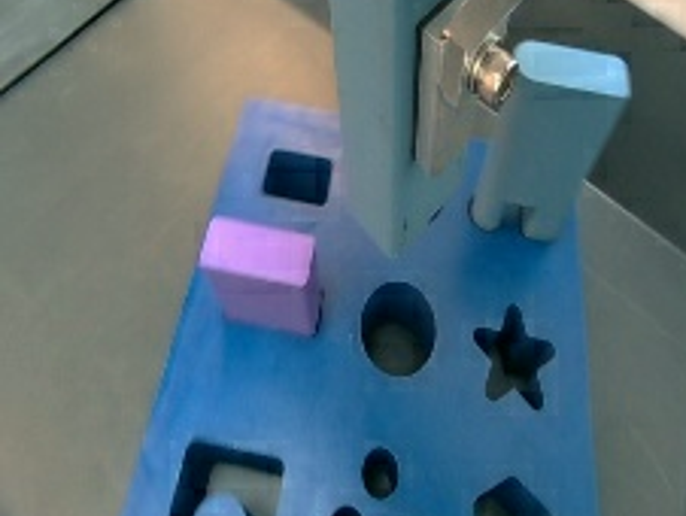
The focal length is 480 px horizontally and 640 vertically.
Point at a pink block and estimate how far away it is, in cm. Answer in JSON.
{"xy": [262, 274], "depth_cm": 22.1}
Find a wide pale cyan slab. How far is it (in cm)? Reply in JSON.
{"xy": [556, 129], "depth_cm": 23.0}
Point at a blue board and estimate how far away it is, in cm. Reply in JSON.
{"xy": [289, 417], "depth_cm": 24.3}
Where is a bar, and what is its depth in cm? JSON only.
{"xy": [380, 53], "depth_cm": 12.4}
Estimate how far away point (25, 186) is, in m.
0.351
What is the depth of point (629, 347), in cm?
32.0
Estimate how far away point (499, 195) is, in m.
0.273
